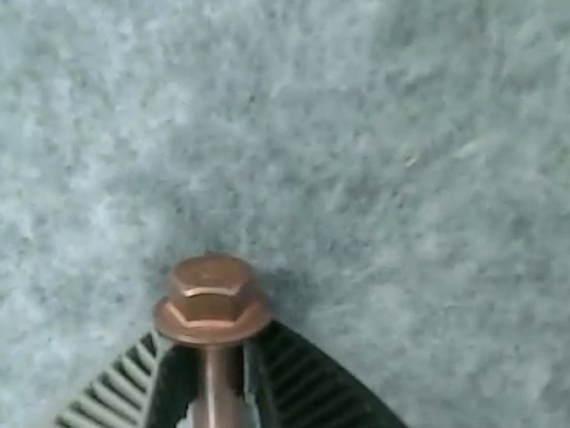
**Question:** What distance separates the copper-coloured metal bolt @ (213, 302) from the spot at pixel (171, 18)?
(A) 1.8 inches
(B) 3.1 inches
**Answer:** A

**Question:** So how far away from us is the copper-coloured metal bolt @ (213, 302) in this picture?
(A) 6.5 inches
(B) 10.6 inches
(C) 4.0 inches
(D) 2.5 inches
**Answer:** C

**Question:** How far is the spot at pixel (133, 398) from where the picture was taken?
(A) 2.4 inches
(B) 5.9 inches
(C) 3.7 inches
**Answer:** C

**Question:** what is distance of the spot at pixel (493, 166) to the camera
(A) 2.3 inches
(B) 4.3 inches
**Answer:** B

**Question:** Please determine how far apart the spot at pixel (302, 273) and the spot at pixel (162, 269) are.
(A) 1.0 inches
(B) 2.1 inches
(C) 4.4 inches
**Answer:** A

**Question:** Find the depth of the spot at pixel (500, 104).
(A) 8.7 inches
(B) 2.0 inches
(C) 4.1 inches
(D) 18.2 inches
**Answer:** C

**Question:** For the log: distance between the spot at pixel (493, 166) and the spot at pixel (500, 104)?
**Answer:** 0.4 inches

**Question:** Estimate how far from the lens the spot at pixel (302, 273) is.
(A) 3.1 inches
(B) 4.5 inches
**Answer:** B

